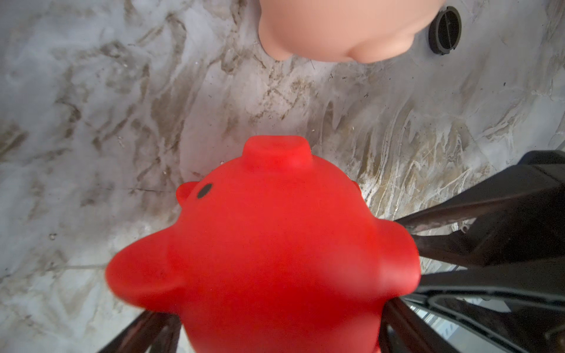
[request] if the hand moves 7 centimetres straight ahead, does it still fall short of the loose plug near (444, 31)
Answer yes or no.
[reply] Yes.
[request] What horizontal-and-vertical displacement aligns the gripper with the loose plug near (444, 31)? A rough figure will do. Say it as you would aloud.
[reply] Fifteen centimetres right, then twelve centimetres up.
